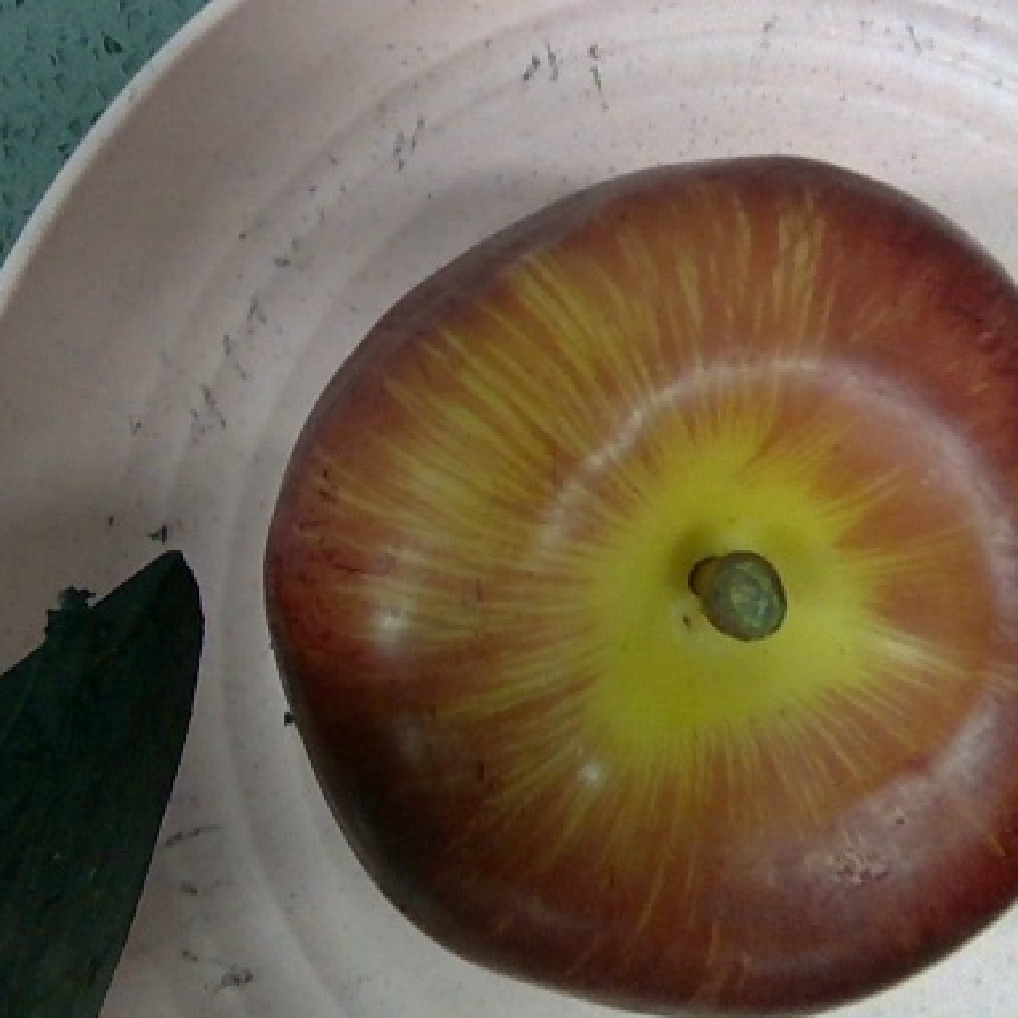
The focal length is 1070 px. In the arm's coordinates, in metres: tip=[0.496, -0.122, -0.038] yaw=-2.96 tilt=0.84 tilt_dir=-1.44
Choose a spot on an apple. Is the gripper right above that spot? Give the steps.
Apple: pixel (708, 596)
Going straight down, the gripper lands at: (640, 590)
Offset right in the picture ~ 0.001 m
Offset up in the picture ~ -0.004 m
Picture right, in the arm's axes = (cos(yaw), sin(yaw)) = (cos(-2.96), sin(-2.96)) = (-0.984, -0.181)
Picture up, in the arm's axes = (-sin(yaw), cos(yaw)) = (0.181, -0.984)
Move = offset right * picture right + offset up * picture up = 0.001 * (-0.984, -0.181) + (-0.004) * (0.181, -0.984) = (-0.002, 0.004) m
Goal = tip + move = (0.496, -0.122) + (-0.002, 0.004) = (0.494, -0.118) m
Distance to move = sqrt((-0.002)**2 + 0.004**2) = 0.004 m
Lined up (within 0.02 m)? 0.004 < 0.02, so yes
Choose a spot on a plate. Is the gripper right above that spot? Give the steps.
Plate: pixel (485, 94)
Going straight down, the gripper lands at: (640, 590)
Offset right in the picture ~ -0.016 m
Offset up in the picture ~ 0.072 m
Picture right, in the arm's axes = (cos(yaw), sin(yaw)) = (cos(-2.96), sin(-2.96)) = (-0.984, -0.181)
Picture up, in the arm's axes = (-sin(yaw), cos(yaw)) = (0.181, -0.984)
Move = offset right * picture right + offset up * picture up = -0.016 * (-0.984, -0.181) + 0.072 * (0.181, -0.984) = (0.029, -0.068) m
Goal = tip + move = (0.496, -0.122) + (0.029, -0.068) = (0.525, -0.190) m
Distance to move = sqrt(0.029**2 + (-0.068)**2) = 0.074 m
Lined up (within 0.02 m)? 0.074 >= 0.02, so no
